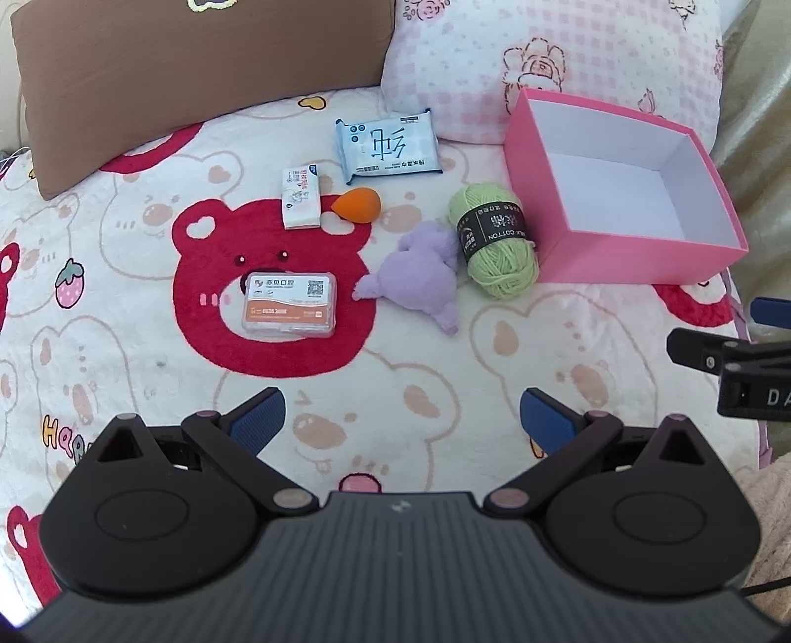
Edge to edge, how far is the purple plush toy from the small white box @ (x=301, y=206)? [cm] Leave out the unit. 8
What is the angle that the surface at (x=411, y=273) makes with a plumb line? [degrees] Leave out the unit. 81
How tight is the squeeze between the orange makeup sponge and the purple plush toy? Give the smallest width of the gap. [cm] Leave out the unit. 4
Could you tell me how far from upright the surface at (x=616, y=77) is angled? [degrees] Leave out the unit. 40
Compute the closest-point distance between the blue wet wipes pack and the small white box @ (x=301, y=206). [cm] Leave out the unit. 3
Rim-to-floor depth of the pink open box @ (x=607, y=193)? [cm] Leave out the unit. 10
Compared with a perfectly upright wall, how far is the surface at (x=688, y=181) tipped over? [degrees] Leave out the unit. 2
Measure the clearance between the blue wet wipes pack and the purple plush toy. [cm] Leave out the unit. 8
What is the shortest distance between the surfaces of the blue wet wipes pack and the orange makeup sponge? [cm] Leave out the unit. 3
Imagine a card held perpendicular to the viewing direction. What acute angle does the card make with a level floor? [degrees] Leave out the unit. 20
